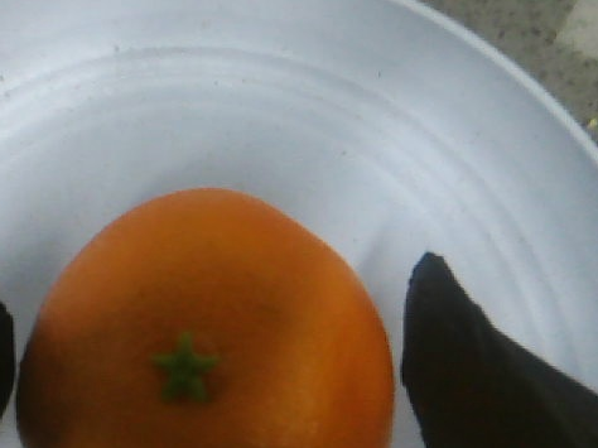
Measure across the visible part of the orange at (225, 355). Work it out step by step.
Real span ~ 6.8 cm
Endpoints: (25, 355), (390, 355)
Span in the image = 390 - 25 = 365 px
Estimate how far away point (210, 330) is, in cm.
10.3
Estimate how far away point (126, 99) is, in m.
0.174
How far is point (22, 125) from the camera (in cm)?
17.1
